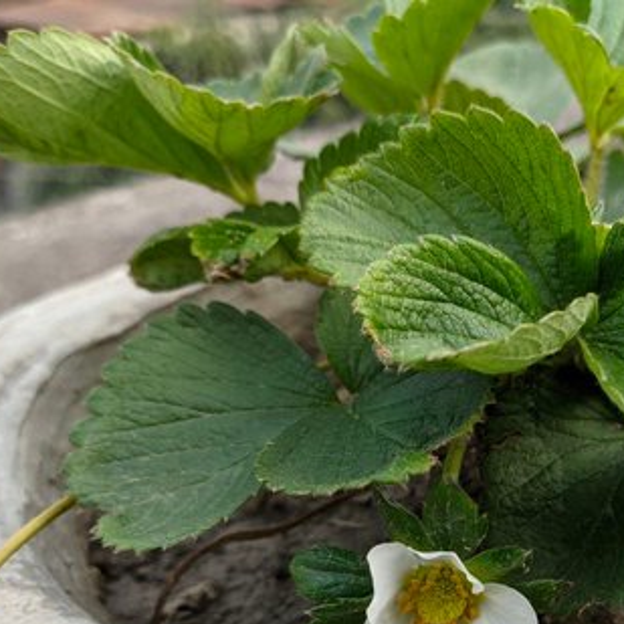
<question>What's the biggest dimension of the white petal at (x=388, y=574)? Use centimeters. Use a full sentence.</question>
<answer>In the real world, the longest dimension of the white petal at (x=388, y=574) is about 1.4cm.</answer>
<question>What's the biggest dimension of the young leaf at (x=243, y=425)? Use centimeters. Use a full sentence.</question>
<answer>In the real world, the longest dimension of the young leaf at (x=243, y=425) is about 7.4cm.</answer>
<question>In this picture, how far from the camera is the white flower? Use centimeters. Use a full sentence.</question>
<answer>In camera coordinates, the white flower has a depth of 32.0cm.</answer>
<question>What's the camera depth reading for the yellow flower center? Use centimeters. Use a full sentence.</question>
<answer>The estimated depth of the yellow flower center from the camera is 32.0cm.</answer>
